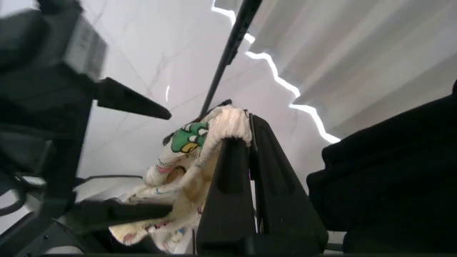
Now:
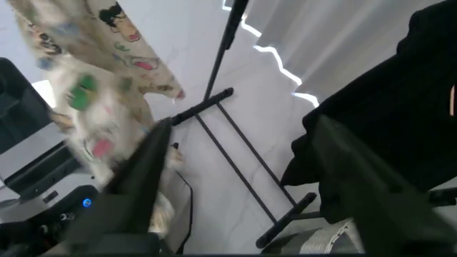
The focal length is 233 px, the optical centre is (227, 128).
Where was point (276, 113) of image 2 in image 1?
[274, 127]
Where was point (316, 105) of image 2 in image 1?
[317, 119]
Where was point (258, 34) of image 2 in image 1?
[252, 39]
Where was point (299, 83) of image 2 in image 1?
[297, 93]
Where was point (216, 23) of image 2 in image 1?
[206, 28]
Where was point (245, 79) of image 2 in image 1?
[240, 90]
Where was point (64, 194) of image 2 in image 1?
out of view
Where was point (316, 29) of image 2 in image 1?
[318, 37]
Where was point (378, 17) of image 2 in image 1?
[390, 28]
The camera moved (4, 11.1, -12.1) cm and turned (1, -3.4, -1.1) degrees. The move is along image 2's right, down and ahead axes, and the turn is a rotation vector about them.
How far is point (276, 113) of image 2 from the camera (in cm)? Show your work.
In image 1: (274, 127)
Lens distortion: small
Without the rotation = (274, 127) rotated by (-1, 3.4, 1.1) degrees = (289, 132)
Disparity in y = 132 - 113 = 19 px
Pixels from centre = 132 - 128 = 4 px
Depth = (focal length × move down - pixels from centre × move ahead) / disparity = (233 × 11.1 - 4 × (-12.1)) / 19 = (2586.3 - (-48.4)) / 19 = 2634.7 / 19 = 138.7 cm
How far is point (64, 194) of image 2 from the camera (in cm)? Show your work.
In image 1: out of view, so can't triangulate
Depth by eye ≈ 48.6 cm
